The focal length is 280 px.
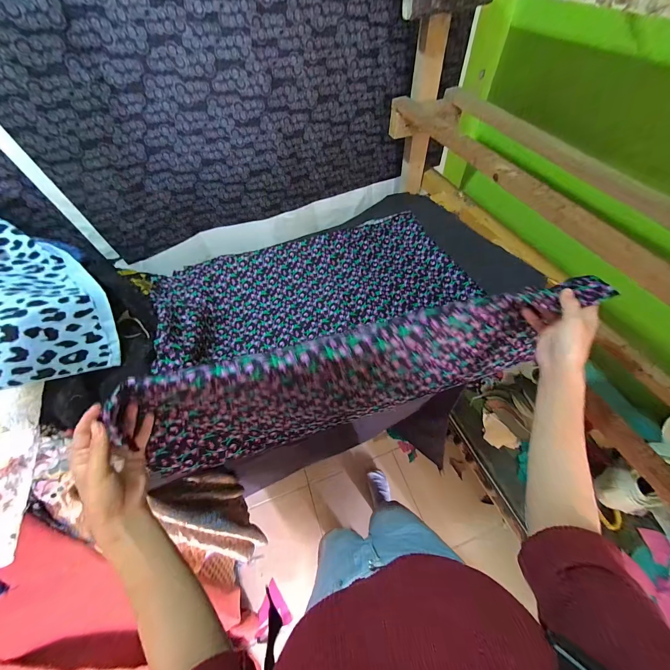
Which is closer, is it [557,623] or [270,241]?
[557,623]

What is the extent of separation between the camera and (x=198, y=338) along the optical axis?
0.537 metres

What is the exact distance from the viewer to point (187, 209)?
0.783 m

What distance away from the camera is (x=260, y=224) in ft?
2.880

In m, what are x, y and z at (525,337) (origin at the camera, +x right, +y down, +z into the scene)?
(0.304, 0.005, 0.449)

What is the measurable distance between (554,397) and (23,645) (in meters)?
0.814

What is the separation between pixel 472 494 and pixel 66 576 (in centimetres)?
121.2

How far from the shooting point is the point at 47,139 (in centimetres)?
54.7

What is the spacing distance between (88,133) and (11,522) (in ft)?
2.267

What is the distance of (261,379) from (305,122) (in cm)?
71.7

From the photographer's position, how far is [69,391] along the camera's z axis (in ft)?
1.361

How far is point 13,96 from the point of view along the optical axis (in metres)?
0.493

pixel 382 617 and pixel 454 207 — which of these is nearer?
pixel 382 617

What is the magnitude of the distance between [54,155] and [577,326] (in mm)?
967

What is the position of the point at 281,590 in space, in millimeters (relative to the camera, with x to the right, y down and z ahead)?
(-195, 929, 1023)

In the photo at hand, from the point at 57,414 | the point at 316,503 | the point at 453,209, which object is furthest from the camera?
the point at 316,503

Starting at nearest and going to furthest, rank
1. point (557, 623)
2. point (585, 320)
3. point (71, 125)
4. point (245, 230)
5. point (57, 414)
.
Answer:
point (557, 623)
point (585, 320)
point (57, 414)
point (71, 125)
point (245, 230)

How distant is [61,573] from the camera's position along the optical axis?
437 mm

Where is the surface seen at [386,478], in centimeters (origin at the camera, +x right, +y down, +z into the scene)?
(21.5, 59.9, 117.5)

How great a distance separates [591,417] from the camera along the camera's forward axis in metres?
0.515

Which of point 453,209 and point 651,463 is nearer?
point 651,463

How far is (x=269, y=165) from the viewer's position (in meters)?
0.757

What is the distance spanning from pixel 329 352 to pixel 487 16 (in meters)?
0.990
